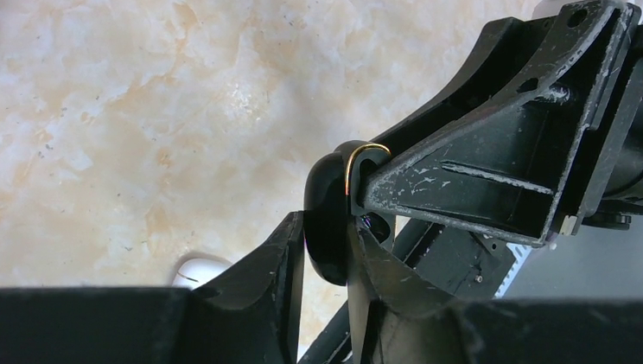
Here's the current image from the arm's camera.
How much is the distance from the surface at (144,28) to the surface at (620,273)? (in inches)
About 27.4 inches

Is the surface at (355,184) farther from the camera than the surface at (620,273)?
No

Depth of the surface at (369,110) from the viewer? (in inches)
About 14.4 inches

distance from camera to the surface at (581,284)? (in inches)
About 20.4 inches

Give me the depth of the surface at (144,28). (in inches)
About 10.9 inches

